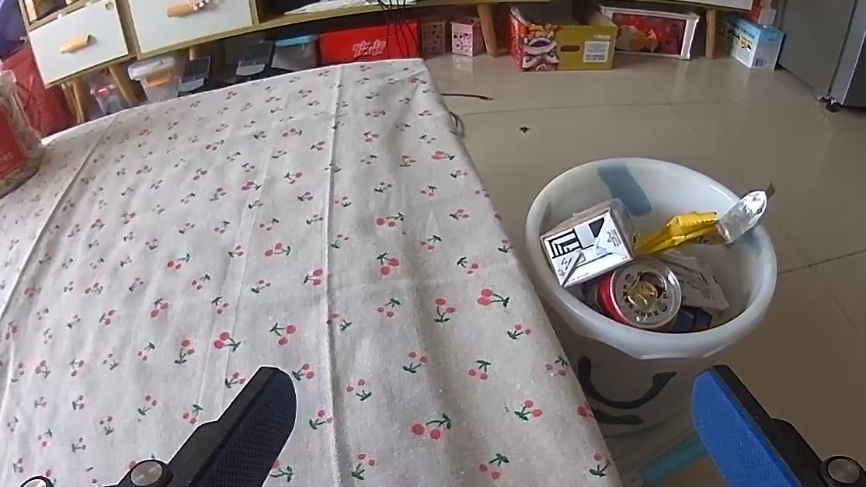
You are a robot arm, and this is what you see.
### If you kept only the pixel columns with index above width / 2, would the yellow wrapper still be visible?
Yes

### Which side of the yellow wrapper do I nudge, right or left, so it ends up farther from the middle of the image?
Left

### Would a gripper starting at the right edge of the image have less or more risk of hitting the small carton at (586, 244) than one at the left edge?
More

